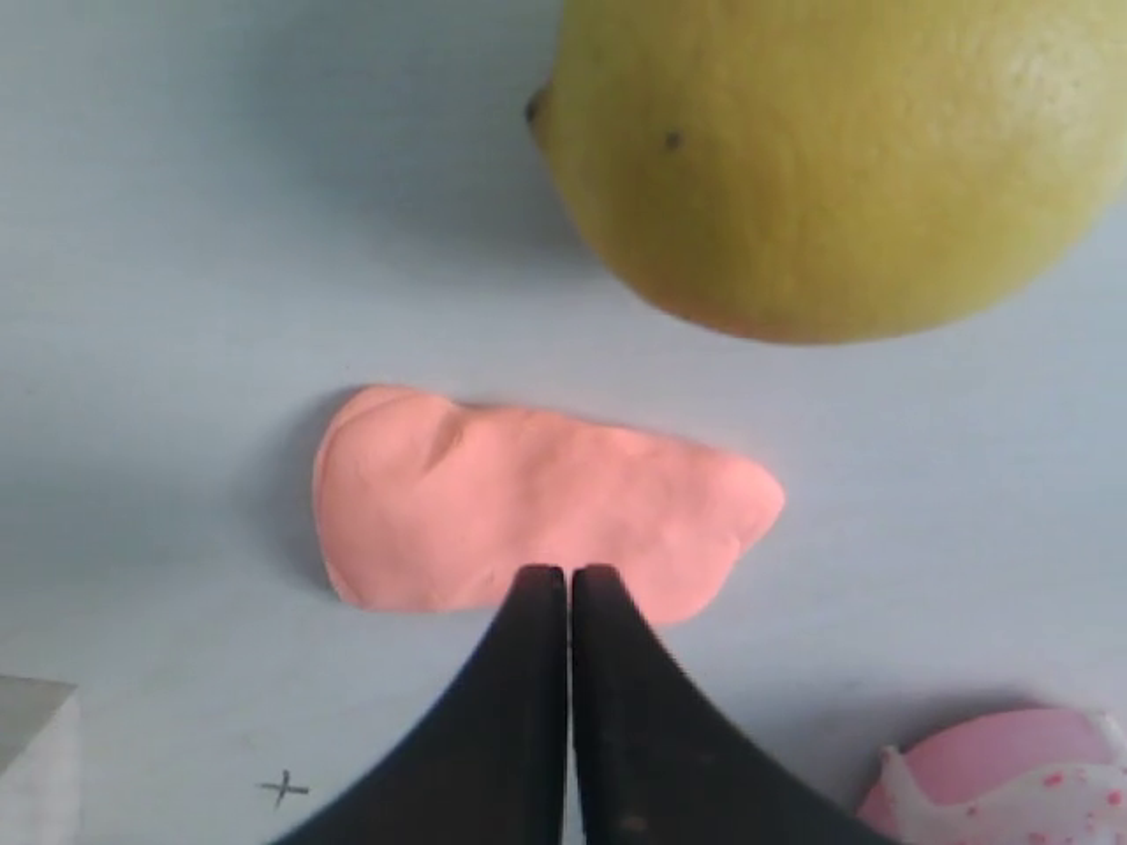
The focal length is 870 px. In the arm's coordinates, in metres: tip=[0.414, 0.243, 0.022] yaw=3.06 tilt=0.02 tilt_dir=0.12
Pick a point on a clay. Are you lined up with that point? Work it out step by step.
Clay: at (441, 493)
Where the gripper would land: (572, 514)
Gap right in the image ≈ -0.023 m
Gap up in the image ≈ 0.003 m
Image right, in the arm's axes = (cos(yaw), sin(yaw)) = (cos(3.06), sin(3.06)) = (-0.997, 0.082)
Image up, in the arm's axes = (-sin(yaw), cos(yaw)) = (-0.082, -0.997)
Move = gap right × image right + gap up × image up = -0.023 × (-0.997, 0.082) + 0.003 × (-0.082, -0.997) = (0.023, -0.005) m
Target = tip + move = (0.414, 0.243) + (0.023, -0.005) = (0.437, 0.238) m
Length of the move = √(0.023² + (-0.005)²) = 0.024 m
Lined up (within 0.02 m)? 0.024 ≥ 0.02, so no
